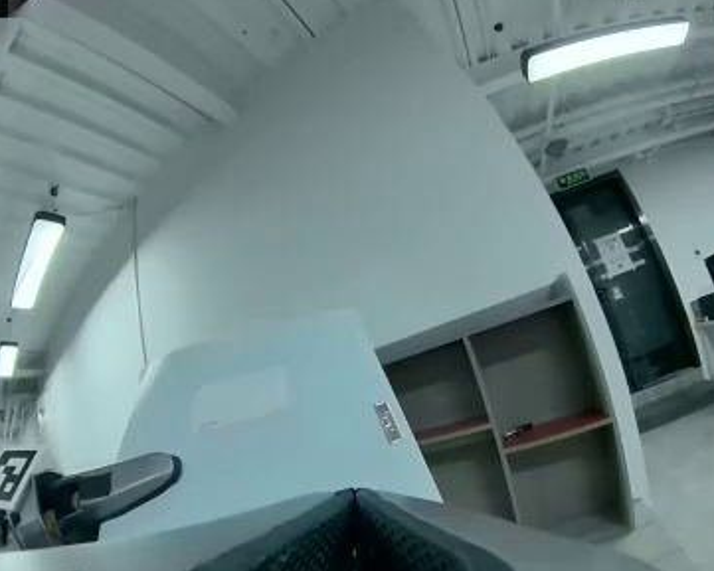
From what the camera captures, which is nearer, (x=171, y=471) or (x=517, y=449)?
(x=171, y=471)

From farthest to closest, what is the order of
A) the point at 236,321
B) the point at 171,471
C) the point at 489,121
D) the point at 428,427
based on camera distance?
the point at 236,321 > the point at 489,121 > the point at 428,427 > the point at 171,471

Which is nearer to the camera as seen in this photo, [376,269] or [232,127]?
[376,269]

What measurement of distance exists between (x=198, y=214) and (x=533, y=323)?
59.40 inches

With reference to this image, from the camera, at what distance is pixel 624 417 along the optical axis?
0.525 metres

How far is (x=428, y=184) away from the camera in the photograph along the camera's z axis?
91.2cm

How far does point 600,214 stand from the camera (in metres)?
2.942

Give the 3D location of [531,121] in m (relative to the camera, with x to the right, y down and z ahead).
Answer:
(1.370, -1.379, 2.155)

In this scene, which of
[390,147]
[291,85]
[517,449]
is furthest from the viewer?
[291,85]

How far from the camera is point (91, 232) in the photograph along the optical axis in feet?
6.213

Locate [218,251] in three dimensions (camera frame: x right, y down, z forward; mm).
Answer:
(-616, -165, 1293)

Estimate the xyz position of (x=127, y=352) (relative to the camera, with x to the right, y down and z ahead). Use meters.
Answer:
(-1.425, 0.356, 1.558)

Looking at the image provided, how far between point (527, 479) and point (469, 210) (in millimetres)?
744

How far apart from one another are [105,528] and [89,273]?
284.2cm

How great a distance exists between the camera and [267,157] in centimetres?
126.9

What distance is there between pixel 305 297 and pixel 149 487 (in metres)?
0.871

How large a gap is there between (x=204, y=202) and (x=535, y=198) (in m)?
1.411

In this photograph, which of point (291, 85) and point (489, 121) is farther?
point (291, 85)

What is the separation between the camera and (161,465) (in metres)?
0.169

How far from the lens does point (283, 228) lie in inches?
44.65

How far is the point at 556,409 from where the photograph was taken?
61.0 cm

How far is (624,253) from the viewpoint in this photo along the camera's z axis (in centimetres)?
275.7

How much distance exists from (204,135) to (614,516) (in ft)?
7.648
